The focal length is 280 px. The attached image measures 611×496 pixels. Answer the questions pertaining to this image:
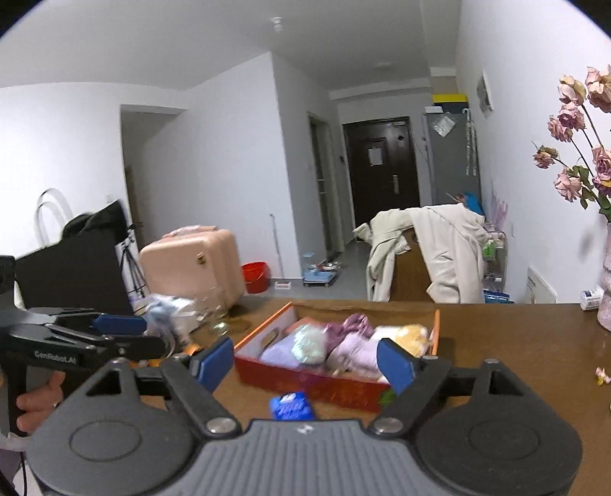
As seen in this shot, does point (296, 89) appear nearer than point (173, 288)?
No

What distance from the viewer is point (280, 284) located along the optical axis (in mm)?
3202

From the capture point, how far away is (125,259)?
234.5 cm

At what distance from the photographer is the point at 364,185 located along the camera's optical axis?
4647 millimetres

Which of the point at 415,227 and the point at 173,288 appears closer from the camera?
the point at 173,288

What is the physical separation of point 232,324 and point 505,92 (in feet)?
6.15

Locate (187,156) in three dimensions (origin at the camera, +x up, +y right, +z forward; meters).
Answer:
(1.532, -1.534, 3.203)

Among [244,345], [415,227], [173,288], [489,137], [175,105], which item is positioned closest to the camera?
[244,345]

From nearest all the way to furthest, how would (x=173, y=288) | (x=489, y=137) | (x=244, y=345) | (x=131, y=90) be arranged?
(x=244, y=345) → (x=173, y=288) → (x=489, y=137) → (x=131, y=90)

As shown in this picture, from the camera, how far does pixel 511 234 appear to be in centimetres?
154.4

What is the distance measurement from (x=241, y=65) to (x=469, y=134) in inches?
102.90

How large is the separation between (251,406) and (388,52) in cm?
377.1

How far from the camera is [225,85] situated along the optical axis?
8.861ft

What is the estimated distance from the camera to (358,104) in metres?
4.16

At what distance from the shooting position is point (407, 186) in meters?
4.35

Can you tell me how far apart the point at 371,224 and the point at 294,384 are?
3.215ft

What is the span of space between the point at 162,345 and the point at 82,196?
2795 millimetres

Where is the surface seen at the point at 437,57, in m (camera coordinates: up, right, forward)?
(2.577, 1.539, 2.341)

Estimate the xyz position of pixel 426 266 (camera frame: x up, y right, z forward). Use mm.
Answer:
(39, 507, 1136)

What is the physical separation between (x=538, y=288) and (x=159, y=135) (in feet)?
14.54

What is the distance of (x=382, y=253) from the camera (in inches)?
46.97

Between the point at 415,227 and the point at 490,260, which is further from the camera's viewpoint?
the point at 490,260

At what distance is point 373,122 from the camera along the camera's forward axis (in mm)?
4193
